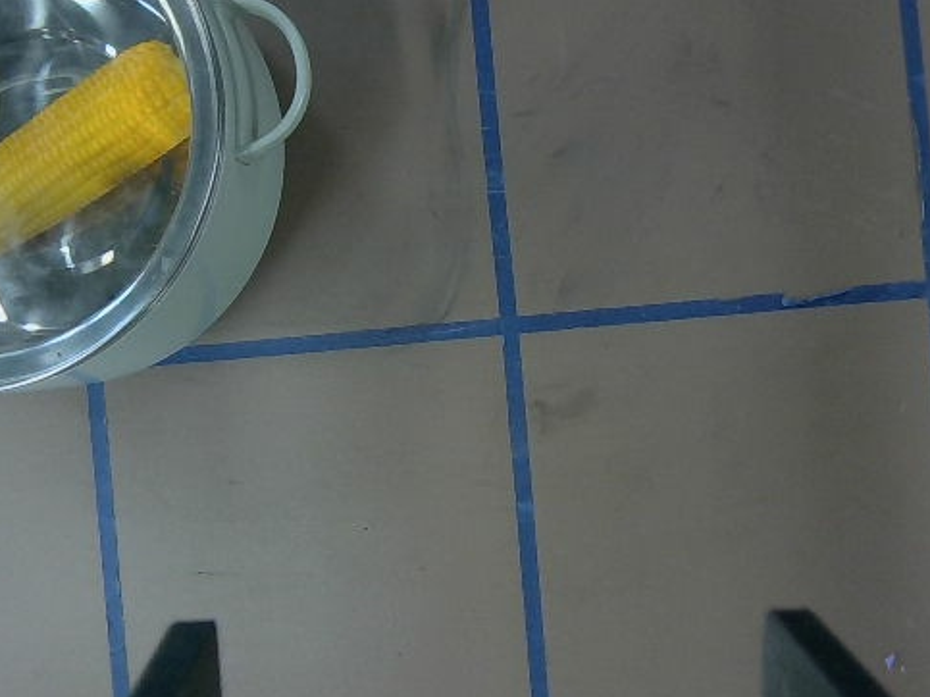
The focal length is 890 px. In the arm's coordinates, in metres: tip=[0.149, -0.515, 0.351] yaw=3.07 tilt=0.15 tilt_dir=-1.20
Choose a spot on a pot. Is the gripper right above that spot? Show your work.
Pot: pixel (249, 206)
Where the gripper would land: (482, 431)
Offset right in the image ≈ -0.114 m
Offset up in the image ≈ 0.121 m
Image right, in the arm's axes = (cos(yaw), sin(yaw)) = (cos(3.07), sin(3.07)) = (-0.997, 0.072)
Image up, in the arm's axes = (-sin(yaw), cos(yaw)) = (-0.072, -0.997)
Move = offset right × image right + offset up × image up = -0.114 × (-0.997, 0.072) + 0.121 × (-0.072, -0.997) = (0.105, -0.129) m
New position = tip + move = (0.149, -0.515) + (0.105, -0.129) = (0.254, -0.644) m
Distance to move = √(0.105² + (-0.129)²) = 0.166 m
Lined up (within 0.02 m)? 0.166 ≥ 0.02, so no
